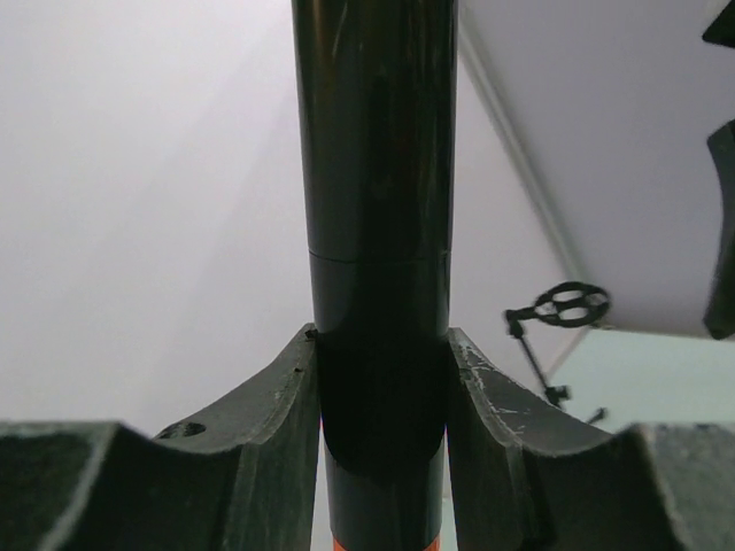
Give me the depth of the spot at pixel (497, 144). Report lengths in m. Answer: 0.956 m
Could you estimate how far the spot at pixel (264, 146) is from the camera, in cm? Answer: 72.3 cm
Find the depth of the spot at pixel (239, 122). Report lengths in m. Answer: 0.705 m
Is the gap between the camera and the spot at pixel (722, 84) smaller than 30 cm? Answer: nope
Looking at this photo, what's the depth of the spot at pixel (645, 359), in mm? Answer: 874 mm
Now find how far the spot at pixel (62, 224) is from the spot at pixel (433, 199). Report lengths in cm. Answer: 61.8 cm
